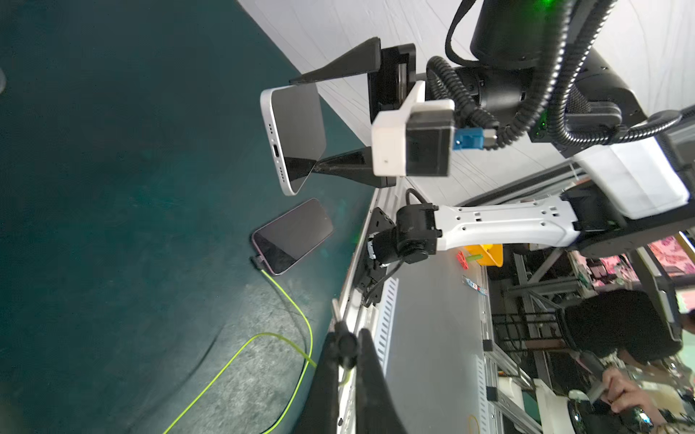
1. Relative to the camera, is point (595, 106) nearer than point (152, 63)?
A) No
B) Yes
B
2. Which is further off, point (442, 66) or point (199, 370)?
A) point (199, 370)
B) point (442, 66)
A
3. Distance from camera to point (176, 256): does it exceed 630mm?
A) Yes
B) No
B
4. Identify the one closer to the camera: point (384, 135) or point (154, 139).
A) point (384, 135)
B) point (154, 139)
A
5. how far away is point (384, 135) from point (199, 370)
A) 138mm
B) 295mm
B
